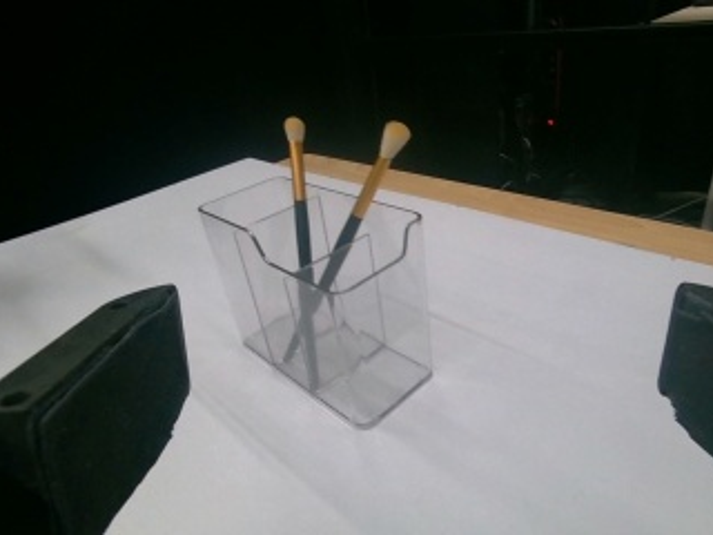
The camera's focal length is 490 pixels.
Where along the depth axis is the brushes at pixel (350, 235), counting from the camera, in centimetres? roughly 26.8cm
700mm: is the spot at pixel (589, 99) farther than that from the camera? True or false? true
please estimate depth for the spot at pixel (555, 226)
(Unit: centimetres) roughly 46.6cm
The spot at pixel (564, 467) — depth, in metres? roughly 0.220m
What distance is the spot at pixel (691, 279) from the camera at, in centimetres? roughly 33.1cm
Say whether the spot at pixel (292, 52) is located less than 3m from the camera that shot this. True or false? true
